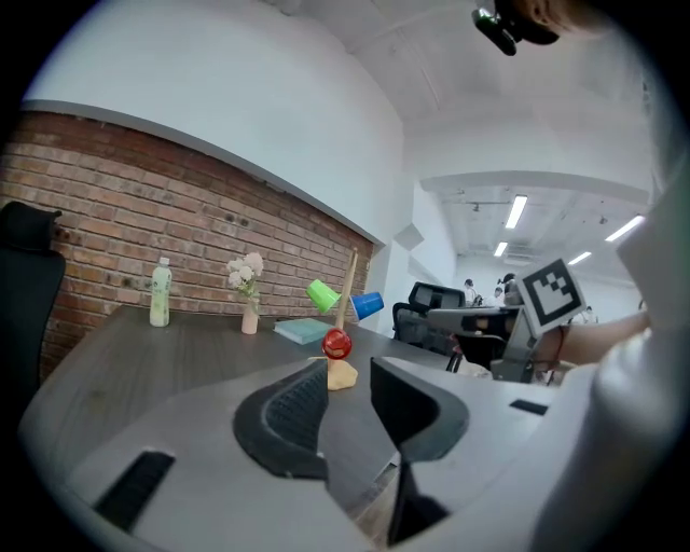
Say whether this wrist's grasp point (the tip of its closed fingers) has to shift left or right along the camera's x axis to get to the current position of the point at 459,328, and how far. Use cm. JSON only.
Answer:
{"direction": "right", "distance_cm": 12.7}

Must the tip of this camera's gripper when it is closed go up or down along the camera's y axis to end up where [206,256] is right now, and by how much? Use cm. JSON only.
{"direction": "up", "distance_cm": 13.9}

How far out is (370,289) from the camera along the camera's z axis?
1.439 metres

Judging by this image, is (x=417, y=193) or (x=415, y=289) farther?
(x=417, y=193)

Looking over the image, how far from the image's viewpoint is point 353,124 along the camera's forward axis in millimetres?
929

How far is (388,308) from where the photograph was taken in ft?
4.687

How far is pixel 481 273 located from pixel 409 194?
5241 mm

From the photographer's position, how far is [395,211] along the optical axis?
4.560 ft

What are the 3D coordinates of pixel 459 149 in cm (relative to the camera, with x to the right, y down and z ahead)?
(109.0, -122.1, 114.1)

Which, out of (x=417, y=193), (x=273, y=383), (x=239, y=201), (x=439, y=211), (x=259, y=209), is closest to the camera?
(x=273, y=383)

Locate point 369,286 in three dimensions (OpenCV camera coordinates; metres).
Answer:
(0.203, 0.096, 1.452)

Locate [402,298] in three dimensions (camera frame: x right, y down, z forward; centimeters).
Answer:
(57.8, 23.3, 162.1)

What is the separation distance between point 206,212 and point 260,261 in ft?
1.222

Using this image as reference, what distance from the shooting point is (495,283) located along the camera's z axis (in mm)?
4291

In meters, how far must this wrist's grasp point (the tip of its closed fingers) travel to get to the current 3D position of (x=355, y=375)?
0.381

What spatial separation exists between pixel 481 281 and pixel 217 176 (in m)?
6.567

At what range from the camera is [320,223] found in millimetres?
1031

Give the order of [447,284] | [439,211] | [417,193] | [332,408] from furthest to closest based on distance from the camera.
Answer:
[447,284], [439,211], [417,193], [332,408]

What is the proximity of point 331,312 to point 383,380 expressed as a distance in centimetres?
111.4

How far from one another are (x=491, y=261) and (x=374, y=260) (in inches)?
218.39

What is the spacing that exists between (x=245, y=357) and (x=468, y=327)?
1.676ft

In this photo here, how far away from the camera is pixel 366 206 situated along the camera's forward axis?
3.727 ft

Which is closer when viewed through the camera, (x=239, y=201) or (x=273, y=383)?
(x=273, y=383)

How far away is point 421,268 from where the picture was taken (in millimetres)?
2335

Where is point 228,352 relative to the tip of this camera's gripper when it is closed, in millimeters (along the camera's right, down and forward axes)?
(-347, 166, 270)

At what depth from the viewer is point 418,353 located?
70.4cm

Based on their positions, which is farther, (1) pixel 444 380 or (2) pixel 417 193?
(2) pixel 417 193
